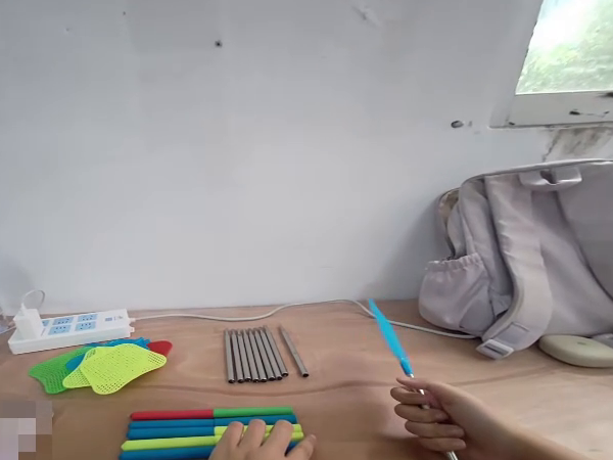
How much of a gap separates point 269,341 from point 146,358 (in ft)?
0.664

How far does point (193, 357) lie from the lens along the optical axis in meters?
0.432

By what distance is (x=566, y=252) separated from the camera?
0.669 meters

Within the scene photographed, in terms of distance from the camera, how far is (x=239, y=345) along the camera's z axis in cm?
48.7

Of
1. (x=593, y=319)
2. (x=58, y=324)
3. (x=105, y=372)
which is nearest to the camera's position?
(x=105, y=372)

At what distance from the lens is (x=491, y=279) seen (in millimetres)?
597

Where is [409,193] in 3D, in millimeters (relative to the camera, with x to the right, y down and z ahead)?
(180, -82, 723)

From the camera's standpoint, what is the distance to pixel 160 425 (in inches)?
11.21

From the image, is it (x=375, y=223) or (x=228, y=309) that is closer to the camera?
(x=228, y=309)

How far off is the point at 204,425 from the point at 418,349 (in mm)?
388

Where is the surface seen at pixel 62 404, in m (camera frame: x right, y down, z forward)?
(-0.292, 0.279, 0.296)

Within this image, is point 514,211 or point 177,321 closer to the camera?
point 177,321

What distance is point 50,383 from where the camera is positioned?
1.068 feet

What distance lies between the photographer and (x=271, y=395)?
1.210ft

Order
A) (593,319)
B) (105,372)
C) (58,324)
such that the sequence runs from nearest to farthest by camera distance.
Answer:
(105,372)
(58,324)
(593,319)

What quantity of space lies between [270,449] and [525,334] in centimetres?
43.9

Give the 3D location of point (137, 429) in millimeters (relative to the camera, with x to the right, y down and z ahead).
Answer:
(-174, 280, 273)

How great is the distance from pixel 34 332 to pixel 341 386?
1.585 feet

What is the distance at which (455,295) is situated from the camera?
23.27 inches

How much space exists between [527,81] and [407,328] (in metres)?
0.626

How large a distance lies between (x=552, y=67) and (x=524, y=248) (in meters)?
0.456

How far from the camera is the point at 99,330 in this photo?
1.514 ft
